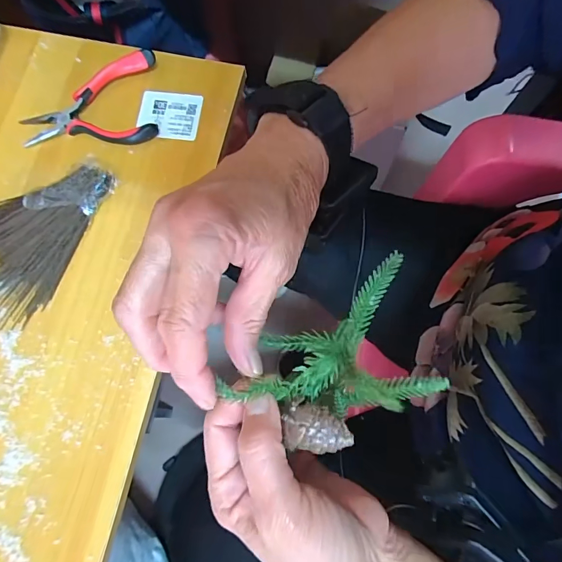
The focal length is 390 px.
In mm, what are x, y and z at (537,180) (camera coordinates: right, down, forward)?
(245, -96, 370)

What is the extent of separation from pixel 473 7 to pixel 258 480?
267mm

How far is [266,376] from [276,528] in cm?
6.4

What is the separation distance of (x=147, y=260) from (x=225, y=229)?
0.124ft

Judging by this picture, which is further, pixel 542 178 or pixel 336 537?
pixel 542 178

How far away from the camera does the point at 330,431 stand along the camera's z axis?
184 millimetres

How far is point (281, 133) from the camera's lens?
0.637ft

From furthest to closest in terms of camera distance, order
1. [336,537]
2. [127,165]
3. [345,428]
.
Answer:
[127,165] → [345,428] → [336,537]

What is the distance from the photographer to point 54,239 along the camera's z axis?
340mm

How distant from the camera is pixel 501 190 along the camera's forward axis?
39.0 cm

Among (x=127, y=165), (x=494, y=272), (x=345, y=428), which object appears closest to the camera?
(x=345, y=428)

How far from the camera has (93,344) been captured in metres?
0.324

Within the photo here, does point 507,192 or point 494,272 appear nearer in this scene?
point 494,272

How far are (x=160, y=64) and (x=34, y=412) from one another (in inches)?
13.35

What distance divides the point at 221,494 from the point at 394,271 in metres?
0.148

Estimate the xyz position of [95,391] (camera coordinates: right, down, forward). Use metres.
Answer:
(-0.151, 0.090, 0.315)

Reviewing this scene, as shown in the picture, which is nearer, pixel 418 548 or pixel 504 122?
pixel 418 548

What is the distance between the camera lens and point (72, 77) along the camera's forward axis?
39.1 cm

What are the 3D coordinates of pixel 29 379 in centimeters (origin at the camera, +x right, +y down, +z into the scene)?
(-20.7, 8.1, 31.9)

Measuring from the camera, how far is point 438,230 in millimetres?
420

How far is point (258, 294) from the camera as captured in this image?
186 mm

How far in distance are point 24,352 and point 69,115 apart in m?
0.218

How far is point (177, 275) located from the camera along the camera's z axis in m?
0.155
